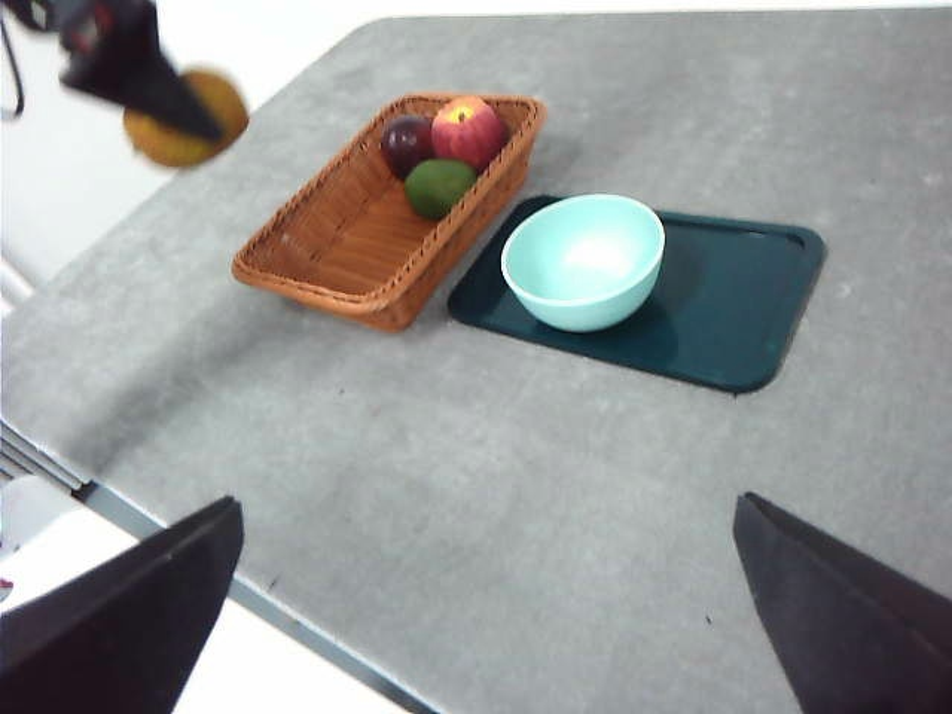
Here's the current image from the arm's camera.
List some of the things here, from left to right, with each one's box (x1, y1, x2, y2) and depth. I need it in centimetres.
1. brown wicker basket: [232, 94, 546, 332], 66.5 cm
2. red apple: [381, 115, 434, 180], 65.4 cm
3. green avocado: [405, 159, 477, 220], 60.5 cm
4. red apple: [431, 95, 509, 171], 61.8 cm
5. dark green tray: [449, 196, 826, 393], 49.2 cm
6. light green bowl: [501, 195, 665, 332], 54.2 cm

